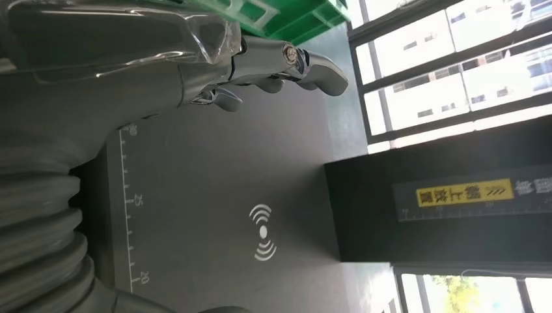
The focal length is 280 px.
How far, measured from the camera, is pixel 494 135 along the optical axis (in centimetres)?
30.8

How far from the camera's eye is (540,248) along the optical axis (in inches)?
11.06

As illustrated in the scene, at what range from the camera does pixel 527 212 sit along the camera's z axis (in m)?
0.29

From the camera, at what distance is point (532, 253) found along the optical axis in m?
0.28

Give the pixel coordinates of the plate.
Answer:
(196, 196)

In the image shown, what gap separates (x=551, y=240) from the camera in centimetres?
27.6
